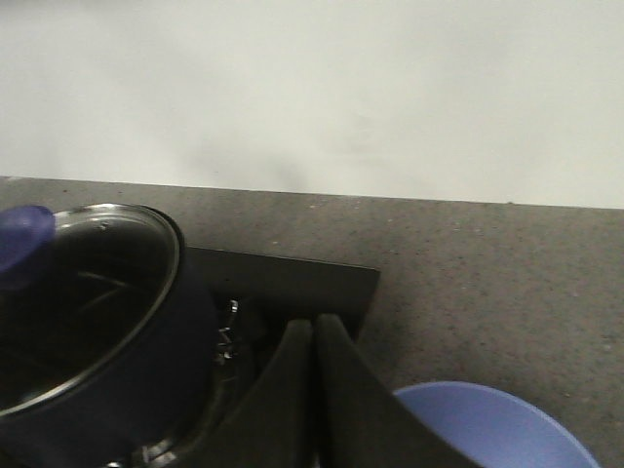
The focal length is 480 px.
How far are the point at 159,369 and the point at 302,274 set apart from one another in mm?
202

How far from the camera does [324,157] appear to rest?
0.525 meters

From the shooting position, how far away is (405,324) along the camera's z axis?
1.311 ft

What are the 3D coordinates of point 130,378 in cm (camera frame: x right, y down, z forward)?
(-10.1, 8.4, 26.2)

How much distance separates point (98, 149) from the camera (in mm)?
648

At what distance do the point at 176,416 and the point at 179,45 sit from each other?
358 mm

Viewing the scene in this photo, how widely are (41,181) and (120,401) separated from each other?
57.8 centimetres

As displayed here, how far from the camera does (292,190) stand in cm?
57.5

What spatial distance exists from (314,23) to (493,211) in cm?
24.2

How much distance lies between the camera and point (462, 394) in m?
0.275

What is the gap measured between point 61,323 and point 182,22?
0.320m

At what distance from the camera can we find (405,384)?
0.360 m

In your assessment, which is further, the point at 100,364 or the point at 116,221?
the point at 116,221

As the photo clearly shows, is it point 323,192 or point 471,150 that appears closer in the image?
point 471,150

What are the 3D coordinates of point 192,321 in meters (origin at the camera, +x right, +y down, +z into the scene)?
(-0.079, 0.062, 0.305)

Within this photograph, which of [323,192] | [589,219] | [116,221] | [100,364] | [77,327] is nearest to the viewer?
[100,364]

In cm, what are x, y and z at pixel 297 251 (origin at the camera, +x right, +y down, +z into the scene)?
(-1.9, 2.8, 49.3)

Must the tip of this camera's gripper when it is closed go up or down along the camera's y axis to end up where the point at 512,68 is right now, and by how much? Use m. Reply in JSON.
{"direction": "up", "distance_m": 0.159}

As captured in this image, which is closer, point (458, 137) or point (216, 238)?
point (458, 137)

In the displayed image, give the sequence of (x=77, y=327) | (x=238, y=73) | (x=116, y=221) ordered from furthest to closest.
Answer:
(x=238, y=73) > (x=116, y=221) > (x=77, y=327)

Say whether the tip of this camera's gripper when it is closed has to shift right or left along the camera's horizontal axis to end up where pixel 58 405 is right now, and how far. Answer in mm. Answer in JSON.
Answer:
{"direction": "left", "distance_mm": 131}

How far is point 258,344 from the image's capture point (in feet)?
1.335

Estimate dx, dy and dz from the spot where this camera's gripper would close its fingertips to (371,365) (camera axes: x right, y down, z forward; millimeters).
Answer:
(44, 80, 261)

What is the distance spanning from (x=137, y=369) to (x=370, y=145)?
0.320 metres

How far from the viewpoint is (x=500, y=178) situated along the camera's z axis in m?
0.471

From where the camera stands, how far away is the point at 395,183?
518mm

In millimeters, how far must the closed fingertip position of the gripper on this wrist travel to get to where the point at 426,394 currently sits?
186
